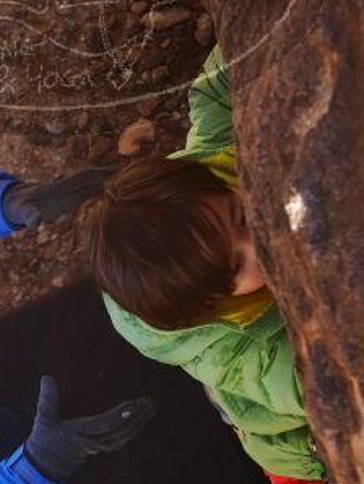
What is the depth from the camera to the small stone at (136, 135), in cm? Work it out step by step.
Edges: (117, 151), (155, 125)
Physical size across the line of sight ≈ 15.2 cm
Size in pixels = √((155 - 117)² + (151 - 125)²) = 46 px
Focal length ≈ 1000 px
Distance from the camera = focal length × physical size / size in pixels = 1000 × 15.2 / 46 = 330.4 cm
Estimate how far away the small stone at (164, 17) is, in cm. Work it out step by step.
Edges: (142, 21), (191, 16)
Physical size across the line of sight ≈ 16.1 cm
Size in pixels = √((191 - 142)² + (21 - 16)²) = 49 px
Distance from the camera = focal length × physical size / size in pixels = 1000 × 16.1 / 49 = 328.6 cm
